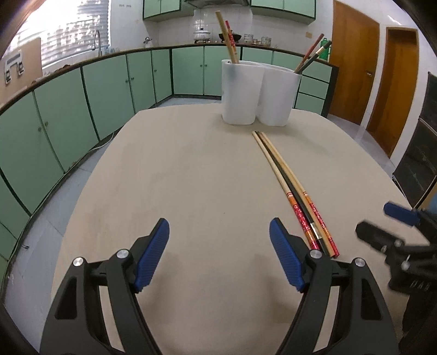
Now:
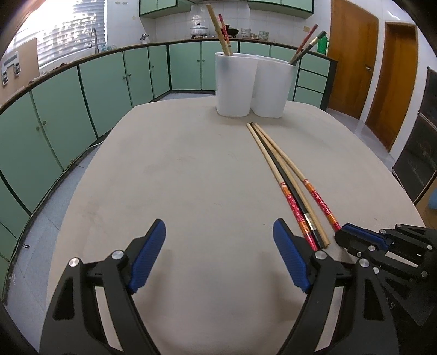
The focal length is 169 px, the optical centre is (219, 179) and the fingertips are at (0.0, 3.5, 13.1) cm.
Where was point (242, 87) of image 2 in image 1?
[249, 95]
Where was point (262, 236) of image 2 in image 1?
[264, 242]
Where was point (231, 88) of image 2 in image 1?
[237, 96]
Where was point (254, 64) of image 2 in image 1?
[261, 73]
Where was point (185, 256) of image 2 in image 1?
[190, 260]
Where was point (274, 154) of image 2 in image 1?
[280, 164]
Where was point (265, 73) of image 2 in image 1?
[270, 82]
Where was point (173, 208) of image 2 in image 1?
[178, 214]
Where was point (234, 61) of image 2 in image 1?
[241, 70]
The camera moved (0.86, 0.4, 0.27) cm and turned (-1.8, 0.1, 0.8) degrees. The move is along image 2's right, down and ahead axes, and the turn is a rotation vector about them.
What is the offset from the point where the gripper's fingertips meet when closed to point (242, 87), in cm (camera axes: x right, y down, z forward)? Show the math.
Same point in image 1: (249, 95)
Lens distortion: too large to triangulate
Depth by eye ≈ 26.1 cm
Right of the camera ≈ 4.1 cm
Down from the camera ≈ -16.0 cm
From the fingertips = (right, down, depth) - fingertips = (4.1, -16.0, 26.1) - (0.0, 3.5, 13.1) = (4.1, -19.5, 13.0) cm
Between the fingers? no
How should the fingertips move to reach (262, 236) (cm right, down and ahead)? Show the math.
Same point in image 1: (264, 242)
Lens distortion: small
With the camera's turn undone = (264, 242) rotated by (1.8, -0.1, -0.8) degrees = (264, 235)
Parallax in x = 264 - 262 = 2 px, too small to triangulate
Depth by eye ≈ 13.7 cm
Right of the camera ≈ 3.7 cm
Down from the camera ≈ 5.0 cm
From the fingertips = (right, down, depth) - fingertips = (3.7, 5.0, 13.7) - (0.0, 3.5, 13.1) = (3.7, 1.5, 0.6) cm
Between the fingers? maybe
